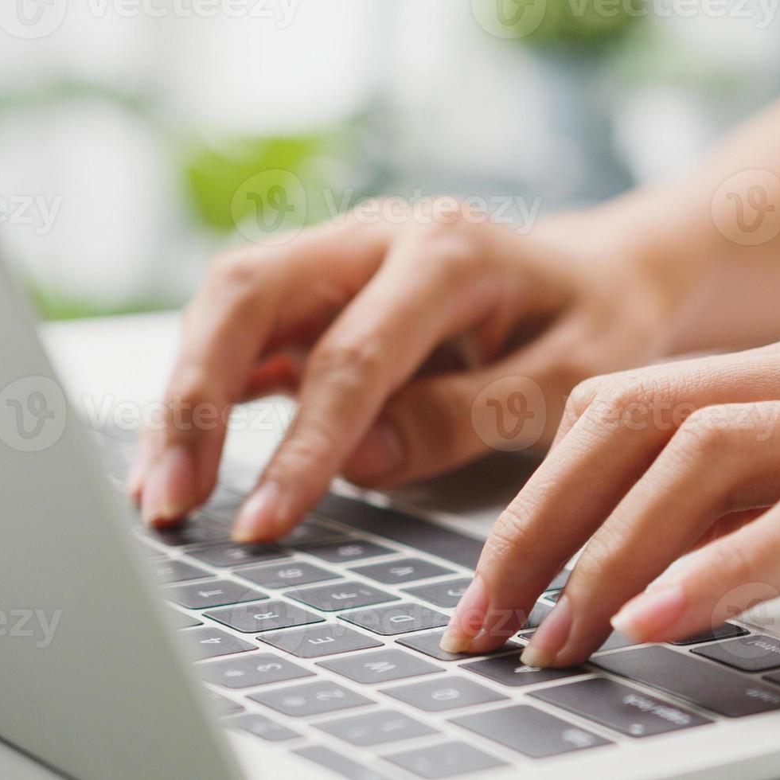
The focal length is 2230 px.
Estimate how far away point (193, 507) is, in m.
0.540
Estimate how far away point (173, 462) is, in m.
0.540
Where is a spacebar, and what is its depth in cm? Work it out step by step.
Location: (403, 529)
Opposite edges: (321, 501), (479, 555)
Apparent span = √((479 - 321)² + (555 - 501)²) = 167 px
True span ≈ 3.9 cm
Distance from the camera = focal length × true span / apparent span = 2230 × 3.9 / 167 = 52.1 cm
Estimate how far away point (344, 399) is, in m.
0.552
